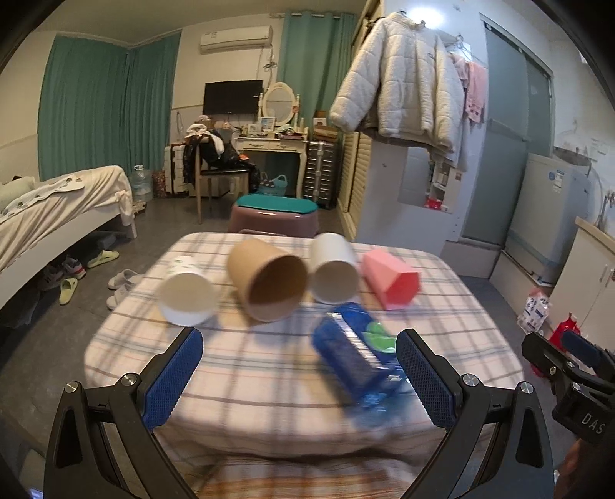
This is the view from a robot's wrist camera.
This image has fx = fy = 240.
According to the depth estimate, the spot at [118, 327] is 0.23 metres from the camera.
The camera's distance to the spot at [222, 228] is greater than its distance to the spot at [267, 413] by 1.64 metres.
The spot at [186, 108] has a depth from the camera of 2.31 metres.
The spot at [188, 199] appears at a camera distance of 2.49 metres.
